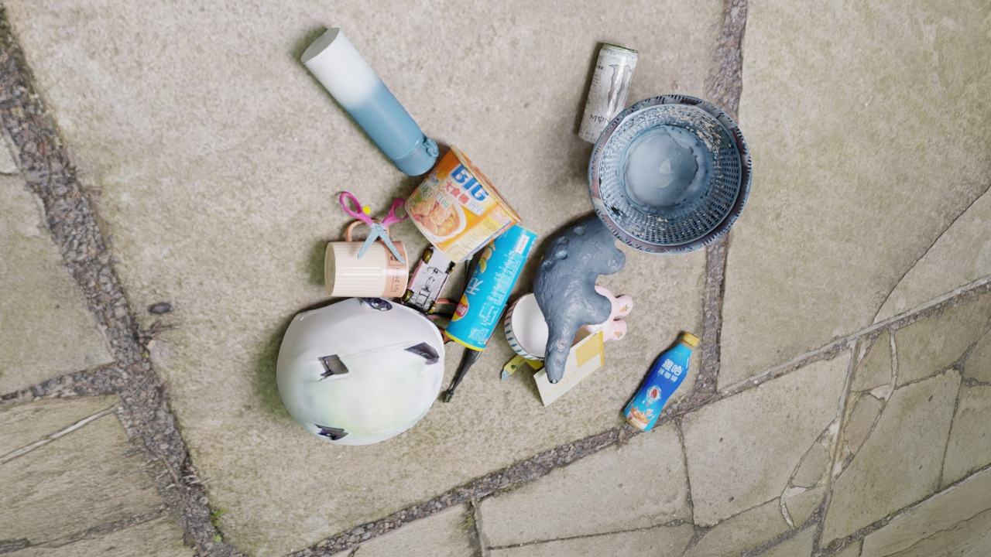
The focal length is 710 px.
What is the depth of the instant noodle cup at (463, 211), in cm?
102.8
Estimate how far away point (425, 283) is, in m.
1.101
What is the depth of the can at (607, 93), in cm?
109.2
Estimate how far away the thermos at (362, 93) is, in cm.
94.8
